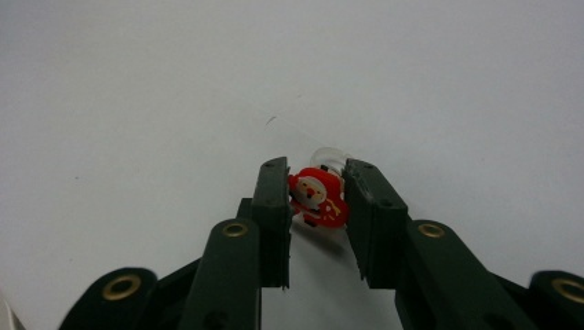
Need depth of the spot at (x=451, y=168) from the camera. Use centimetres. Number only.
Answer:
12.2
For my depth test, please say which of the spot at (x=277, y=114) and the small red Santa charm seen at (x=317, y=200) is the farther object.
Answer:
spot at (x=277, y=114)
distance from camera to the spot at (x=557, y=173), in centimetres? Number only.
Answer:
11.7
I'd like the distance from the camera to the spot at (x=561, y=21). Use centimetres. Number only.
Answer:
16.0
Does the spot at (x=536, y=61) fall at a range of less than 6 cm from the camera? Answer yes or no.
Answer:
No.
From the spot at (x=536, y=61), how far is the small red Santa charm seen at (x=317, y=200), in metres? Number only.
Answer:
0.143
